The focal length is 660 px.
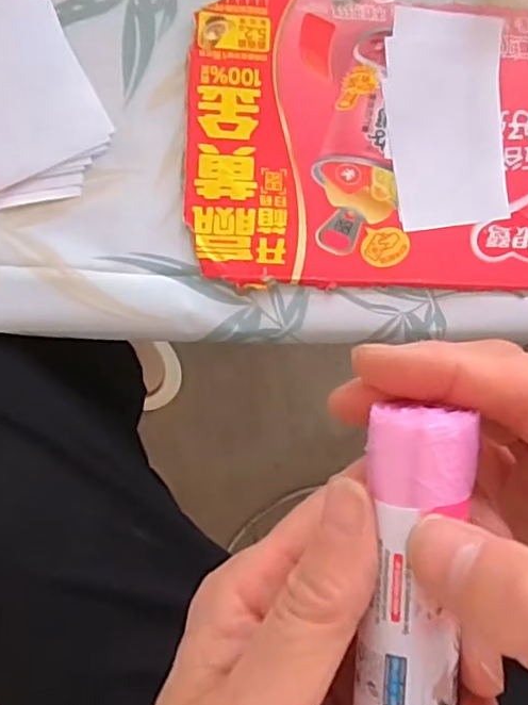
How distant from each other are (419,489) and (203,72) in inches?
14.46

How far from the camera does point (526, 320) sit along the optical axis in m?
0.453

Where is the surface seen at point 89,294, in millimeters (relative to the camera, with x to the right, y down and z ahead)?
(-113, -40, 443)

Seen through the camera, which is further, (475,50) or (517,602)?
(475,50)

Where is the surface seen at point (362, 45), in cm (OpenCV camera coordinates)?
(6.8, -21.3, 43.6)

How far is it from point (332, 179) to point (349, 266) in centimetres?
6.1

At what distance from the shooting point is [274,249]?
44.1cm

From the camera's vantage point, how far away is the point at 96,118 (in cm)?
44.1

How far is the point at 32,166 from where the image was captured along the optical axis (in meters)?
0.439

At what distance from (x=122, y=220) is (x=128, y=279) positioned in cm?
3.9

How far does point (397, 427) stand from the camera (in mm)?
153

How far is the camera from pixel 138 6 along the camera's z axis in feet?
1.438

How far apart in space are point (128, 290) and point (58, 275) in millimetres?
45

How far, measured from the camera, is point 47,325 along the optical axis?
17.56 inches

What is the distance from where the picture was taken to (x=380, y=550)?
154mm

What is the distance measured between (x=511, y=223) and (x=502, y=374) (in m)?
0.327

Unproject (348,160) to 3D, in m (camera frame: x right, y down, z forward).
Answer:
(0.058, -0.133, 0.440)

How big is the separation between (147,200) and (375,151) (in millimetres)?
158

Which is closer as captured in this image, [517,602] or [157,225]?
[517,602]

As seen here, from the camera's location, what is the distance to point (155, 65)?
43.9cm
